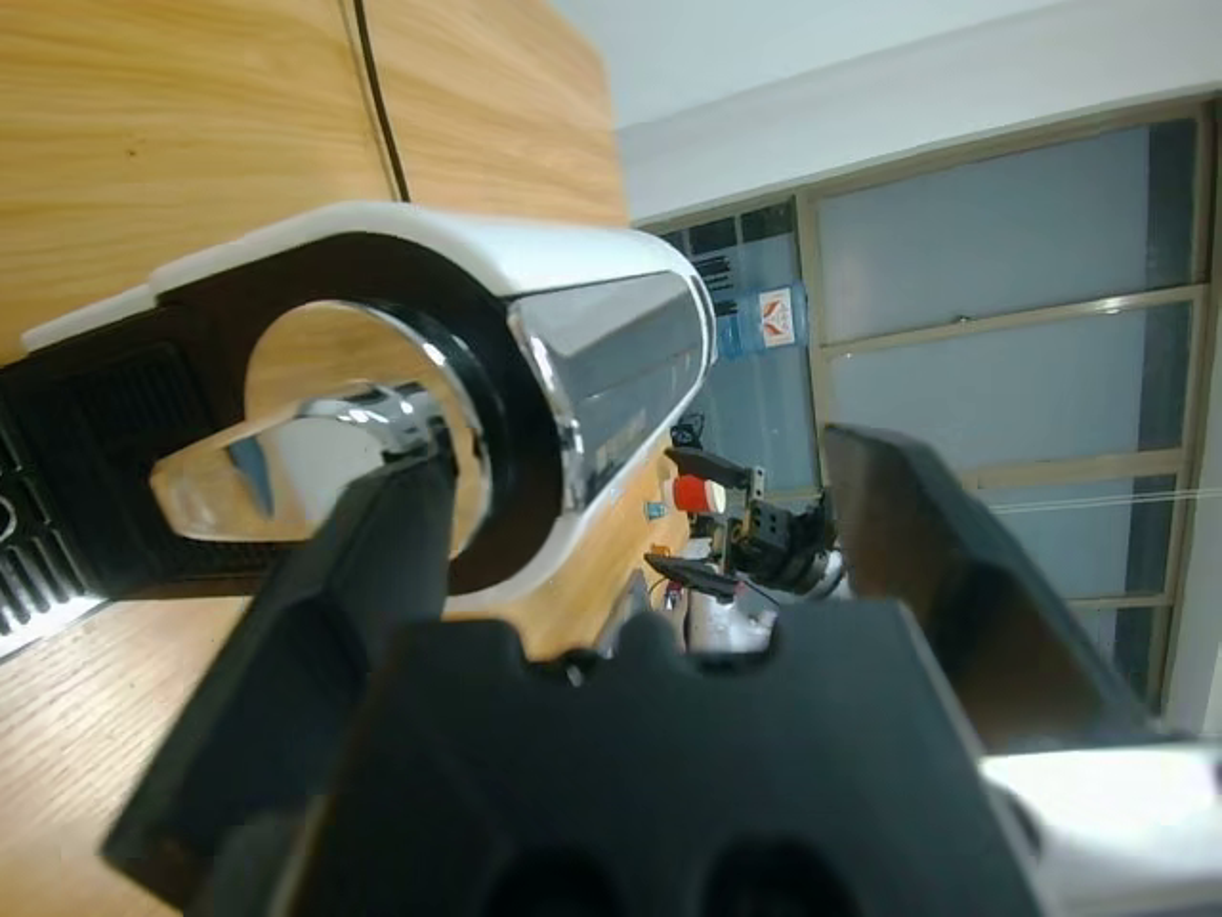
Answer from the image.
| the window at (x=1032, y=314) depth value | 1.956 meters. |
